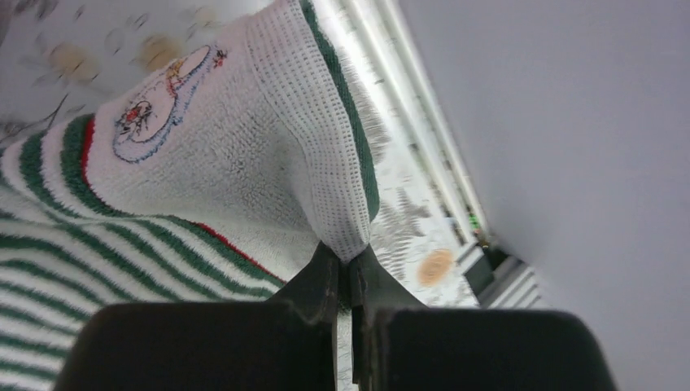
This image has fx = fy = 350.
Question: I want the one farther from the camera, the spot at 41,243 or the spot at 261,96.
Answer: The spot at 41,243.

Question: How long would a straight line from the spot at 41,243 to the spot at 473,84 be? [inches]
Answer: 11.1 in.

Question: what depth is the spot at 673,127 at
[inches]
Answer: 7.0 in.

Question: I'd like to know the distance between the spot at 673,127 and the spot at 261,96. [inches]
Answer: 8.0 in.

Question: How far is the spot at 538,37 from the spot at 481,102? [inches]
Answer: 3.0 in.

